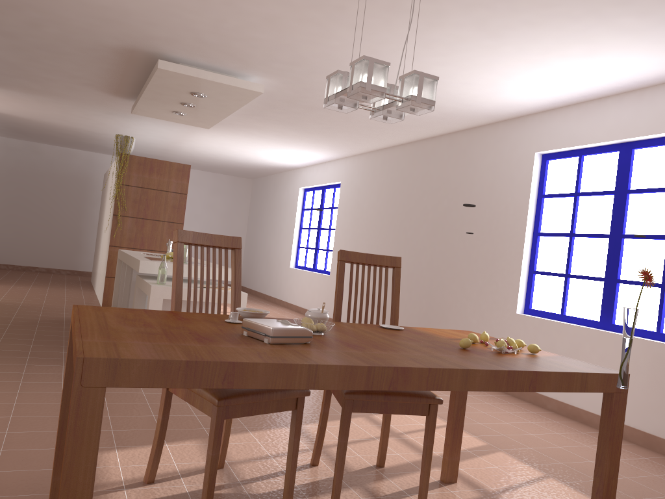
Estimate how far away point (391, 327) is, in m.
2.547
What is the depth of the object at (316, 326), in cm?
210.7
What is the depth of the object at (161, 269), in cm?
446.7
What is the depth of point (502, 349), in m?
2.177
